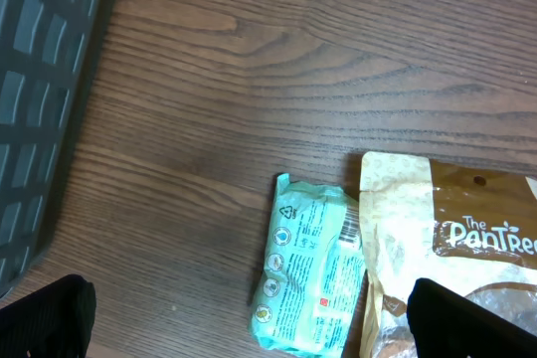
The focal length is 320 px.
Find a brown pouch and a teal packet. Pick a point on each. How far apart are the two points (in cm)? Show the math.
Brown pouch: at (462, 224), depth ≈ 19.7 cm
Teal packet: at (308, 289), depth ≈ 22.6 cm
Offset across the image ≈ 10.3 cm
Depth offset = 22.6 - 19.7 = 2.9 cm
Distance = √(offset across the image² + depth offset²) = √(10.3² + 2.9²) = 10.7 cm
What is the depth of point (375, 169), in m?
0.213
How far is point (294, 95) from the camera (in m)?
0.244
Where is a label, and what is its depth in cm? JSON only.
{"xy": [491, 224], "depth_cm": 19.6}
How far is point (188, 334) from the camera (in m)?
0.265
